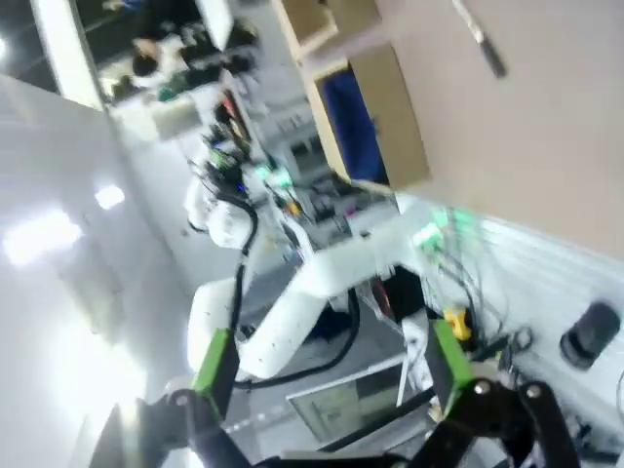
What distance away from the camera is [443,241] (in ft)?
2.891

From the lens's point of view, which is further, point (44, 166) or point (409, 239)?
point (44, 166)

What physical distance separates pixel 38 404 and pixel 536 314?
208.1 centimetres

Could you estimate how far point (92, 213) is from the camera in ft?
10.386

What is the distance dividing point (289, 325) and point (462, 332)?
0.483 m

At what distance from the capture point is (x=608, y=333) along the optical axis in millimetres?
414

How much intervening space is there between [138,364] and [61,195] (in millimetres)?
1671

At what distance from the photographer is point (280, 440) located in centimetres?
308.3

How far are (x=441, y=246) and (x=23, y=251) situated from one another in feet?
7.807

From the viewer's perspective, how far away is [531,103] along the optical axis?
0.328 metres

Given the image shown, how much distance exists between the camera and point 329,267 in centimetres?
83.4

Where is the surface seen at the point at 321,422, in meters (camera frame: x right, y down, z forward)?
(0.028, 0.570, 1.007)

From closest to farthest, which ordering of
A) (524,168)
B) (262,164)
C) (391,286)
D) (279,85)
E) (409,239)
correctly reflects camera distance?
(524,168), (409,239), (391,286), (262,164), (279,85)

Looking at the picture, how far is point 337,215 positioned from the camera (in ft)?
8.496

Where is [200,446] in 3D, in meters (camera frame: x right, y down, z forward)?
(-0.031, 0.057, 0.083)

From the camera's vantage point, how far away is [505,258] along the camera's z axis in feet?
2.277

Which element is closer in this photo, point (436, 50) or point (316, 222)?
point (436, 50)

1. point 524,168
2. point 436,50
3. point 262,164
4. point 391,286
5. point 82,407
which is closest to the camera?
point 524,168

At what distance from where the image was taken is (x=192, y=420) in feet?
0.296

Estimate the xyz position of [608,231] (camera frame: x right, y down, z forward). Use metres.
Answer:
(0.328, -0.011, 0.291)

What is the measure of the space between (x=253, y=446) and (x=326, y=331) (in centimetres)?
142.8

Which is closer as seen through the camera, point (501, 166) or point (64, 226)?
point (501, 166)

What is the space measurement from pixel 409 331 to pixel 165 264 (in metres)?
4.560
